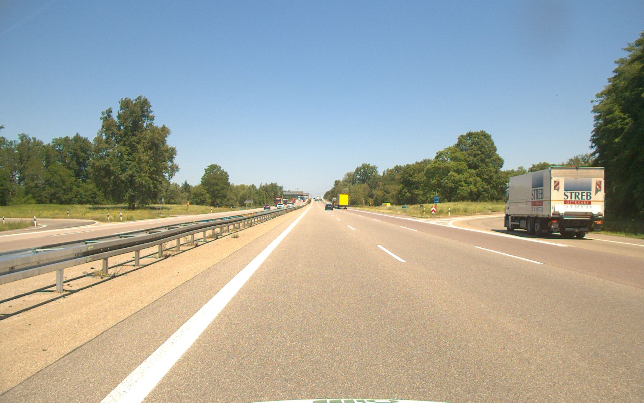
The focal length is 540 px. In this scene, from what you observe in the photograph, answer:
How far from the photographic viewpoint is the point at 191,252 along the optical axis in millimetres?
17017

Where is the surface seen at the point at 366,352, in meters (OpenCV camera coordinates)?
(0.41, 1.51, 5.58)

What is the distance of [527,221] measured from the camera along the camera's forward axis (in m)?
31.0

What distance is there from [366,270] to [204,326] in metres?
6.26

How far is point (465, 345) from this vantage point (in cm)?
599

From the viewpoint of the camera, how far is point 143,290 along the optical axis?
9503mm

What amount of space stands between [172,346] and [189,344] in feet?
1.02

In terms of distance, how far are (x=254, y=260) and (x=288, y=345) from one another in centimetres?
895

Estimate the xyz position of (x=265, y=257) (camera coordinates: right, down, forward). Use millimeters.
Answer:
(-1794, 1648, 15803)

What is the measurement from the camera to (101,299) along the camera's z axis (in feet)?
28.6

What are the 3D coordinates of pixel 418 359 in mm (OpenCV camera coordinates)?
(905, 1534, 5398)

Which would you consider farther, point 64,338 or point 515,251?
point 515,251

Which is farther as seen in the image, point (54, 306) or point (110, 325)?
point (54, 306)

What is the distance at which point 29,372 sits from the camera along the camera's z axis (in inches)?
195

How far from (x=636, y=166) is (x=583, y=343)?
41.2 metres

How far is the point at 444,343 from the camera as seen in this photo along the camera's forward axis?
6.13m

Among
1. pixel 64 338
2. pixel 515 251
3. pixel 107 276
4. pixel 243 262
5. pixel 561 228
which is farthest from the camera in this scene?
pixel 561 228

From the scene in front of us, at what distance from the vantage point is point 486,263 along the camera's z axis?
14.7m

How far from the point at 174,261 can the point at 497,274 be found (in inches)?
321

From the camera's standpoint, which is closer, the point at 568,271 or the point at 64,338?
the point at 64,338

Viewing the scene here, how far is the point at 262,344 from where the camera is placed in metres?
5.97

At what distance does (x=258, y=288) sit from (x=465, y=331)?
434 cm

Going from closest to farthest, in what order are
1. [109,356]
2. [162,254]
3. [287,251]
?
[109,356]
[162,254]
[287,251]
